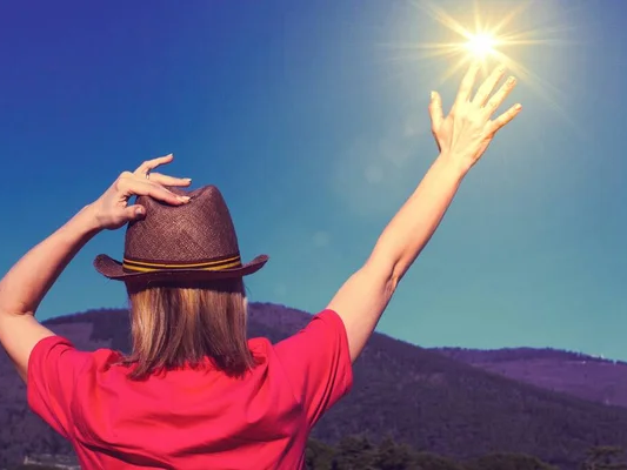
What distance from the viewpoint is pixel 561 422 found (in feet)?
199

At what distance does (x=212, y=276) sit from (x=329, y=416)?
186 feet

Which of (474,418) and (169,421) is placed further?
(474,418)

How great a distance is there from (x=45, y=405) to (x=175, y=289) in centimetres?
63

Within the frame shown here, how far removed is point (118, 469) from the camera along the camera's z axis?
8.55 feet

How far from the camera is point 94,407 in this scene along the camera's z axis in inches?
102

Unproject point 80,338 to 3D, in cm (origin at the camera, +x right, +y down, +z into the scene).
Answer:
(-1802, 806, 6195)

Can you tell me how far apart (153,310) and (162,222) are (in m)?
0.30

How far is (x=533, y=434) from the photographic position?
2291 inches

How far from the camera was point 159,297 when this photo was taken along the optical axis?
2.61 m

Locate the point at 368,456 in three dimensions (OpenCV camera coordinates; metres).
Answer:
(2.09, 8.39, 30.15)

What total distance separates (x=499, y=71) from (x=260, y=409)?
5.04ft

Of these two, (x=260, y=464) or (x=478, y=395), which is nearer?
(x=260, y=464)

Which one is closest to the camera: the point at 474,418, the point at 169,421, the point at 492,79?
the point at 169,421

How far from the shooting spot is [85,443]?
8.67 ft

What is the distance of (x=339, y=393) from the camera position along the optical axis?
2792 mm

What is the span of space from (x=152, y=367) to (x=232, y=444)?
357mm

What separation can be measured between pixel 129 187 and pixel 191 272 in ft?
1.20

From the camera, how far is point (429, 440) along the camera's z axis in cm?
5888

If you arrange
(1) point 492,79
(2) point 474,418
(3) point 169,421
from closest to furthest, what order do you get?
(3) point 169,421
(1) point 492,79
(2) point 474,418

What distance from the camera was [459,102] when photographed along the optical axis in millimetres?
3119

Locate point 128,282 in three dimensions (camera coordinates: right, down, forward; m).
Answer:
(-0.63, 0.16, 2.71)

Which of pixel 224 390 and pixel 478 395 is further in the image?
pixel 478 395
